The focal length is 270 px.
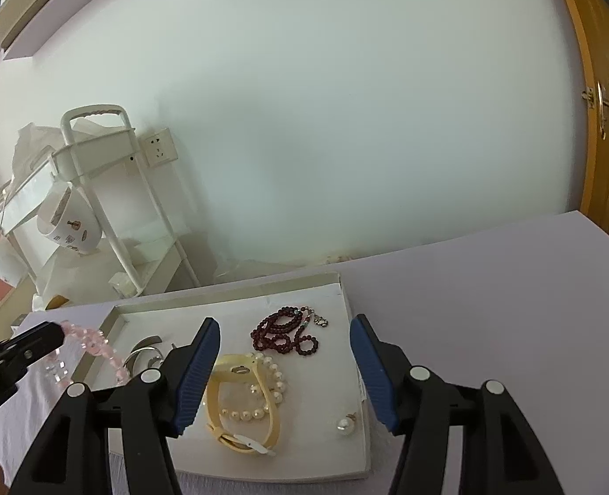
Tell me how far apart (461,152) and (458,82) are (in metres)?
0.180

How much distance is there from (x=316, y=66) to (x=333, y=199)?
0.316 m

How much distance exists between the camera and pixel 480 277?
243 millimetres

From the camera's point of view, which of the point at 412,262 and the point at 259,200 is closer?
the point at 412,262

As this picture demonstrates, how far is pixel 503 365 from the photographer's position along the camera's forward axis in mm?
157

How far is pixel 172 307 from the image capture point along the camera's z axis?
0.292 m

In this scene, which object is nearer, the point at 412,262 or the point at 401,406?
the point at 401,406

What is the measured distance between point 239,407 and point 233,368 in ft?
0.109

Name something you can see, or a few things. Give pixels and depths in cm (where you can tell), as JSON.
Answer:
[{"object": "yellow strap", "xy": [242, 402], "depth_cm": 18.3}, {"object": "dark red bead string", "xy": [286, 334]}, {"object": "pearl bracelet", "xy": [268, 389]}, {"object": "loose pearl", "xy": [345, 426], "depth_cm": 15.5}, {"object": "silver bangle", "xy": [145, 351]}]

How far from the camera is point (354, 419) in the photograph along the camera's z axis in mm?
158

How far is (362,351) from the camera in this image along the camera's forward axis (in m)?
0.097

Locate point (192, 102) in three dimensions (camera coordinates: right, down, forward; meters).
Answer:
(-0.248, -0.335, 0.516)

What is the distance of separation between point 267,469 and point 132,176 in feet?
2.376

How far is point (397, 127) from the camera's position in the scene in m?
0.554

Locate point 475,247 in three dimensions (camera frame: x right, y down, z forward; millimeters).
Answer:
(209, -1, 284)

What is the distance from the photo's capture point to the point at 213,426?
149 millimetres

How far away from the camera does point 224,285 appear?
0.293 metres

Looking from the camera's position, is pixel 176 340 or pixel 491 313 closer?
pixel 491 313
